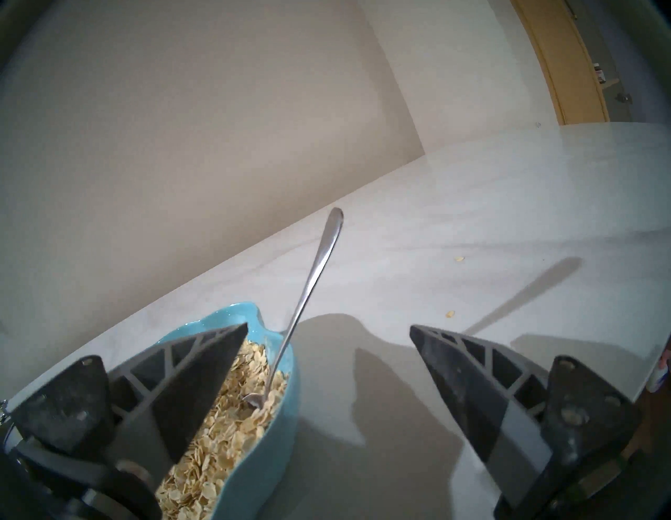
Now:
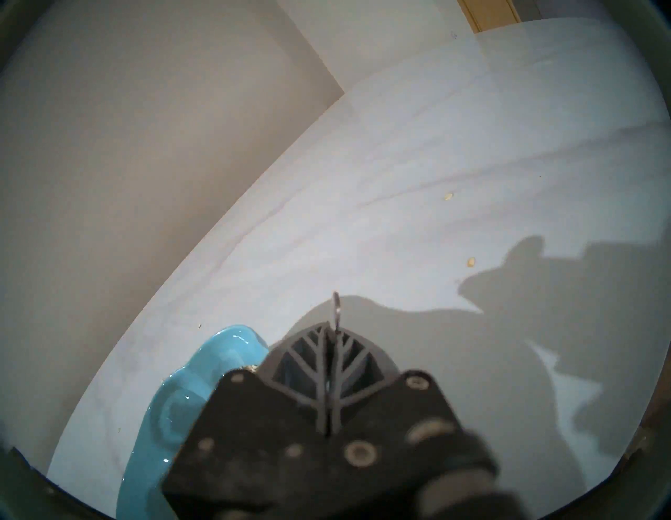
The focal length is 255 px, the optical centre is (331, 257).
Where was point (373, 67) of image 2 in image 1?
[457, 138]
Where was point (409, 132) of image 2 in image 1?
[457, 200]
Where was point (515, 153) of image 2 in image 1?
[534, 236]
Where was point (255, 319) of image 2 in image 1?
[267, 313]
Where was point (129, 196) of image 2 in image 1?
[212, 187]
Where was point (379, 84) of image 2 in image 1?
[456, 154]
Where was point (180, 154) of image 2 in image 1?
[265, 167]
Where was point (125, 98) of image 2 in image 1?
[234, 105]
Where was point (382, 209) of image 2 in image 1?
[404, 256]
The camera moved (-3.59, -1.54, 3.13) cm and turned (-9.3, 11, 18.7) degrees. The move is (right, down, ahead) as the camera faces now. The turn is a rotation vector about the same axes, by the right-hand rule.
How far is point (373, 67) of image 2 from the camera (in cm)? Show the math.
Same point in image 1: (457, 138)
Lens distortion: too large to triangulate
Depth ≈ 82.2 cm
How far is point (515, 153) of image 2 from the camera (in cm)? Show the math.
Same point in image 1: (534, 236)
Lens distortion: too large to triangulate
Depth ≈ 18.9 cm
